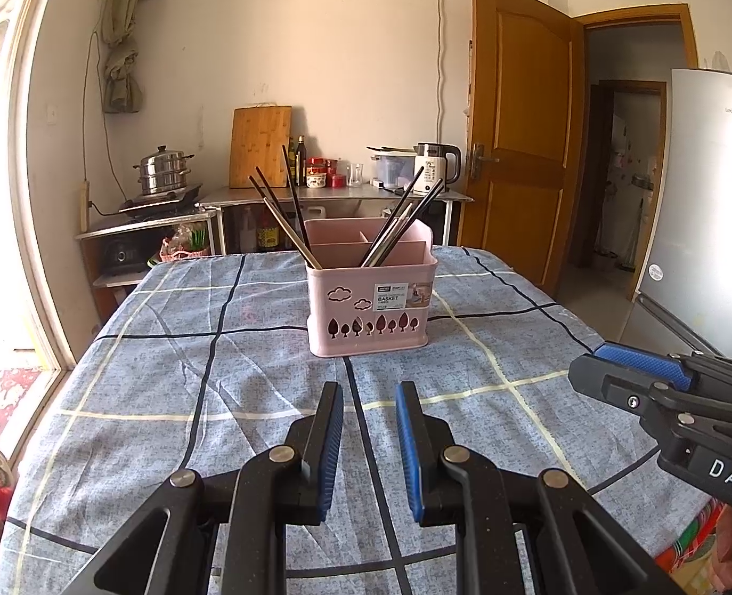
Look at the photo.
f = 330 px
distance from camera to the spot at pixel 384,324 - 15.1 in
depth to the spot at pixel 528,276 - 71.1 in
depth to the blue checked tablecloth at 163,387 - 12.0 in
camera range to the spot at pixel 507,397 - 12.4 in
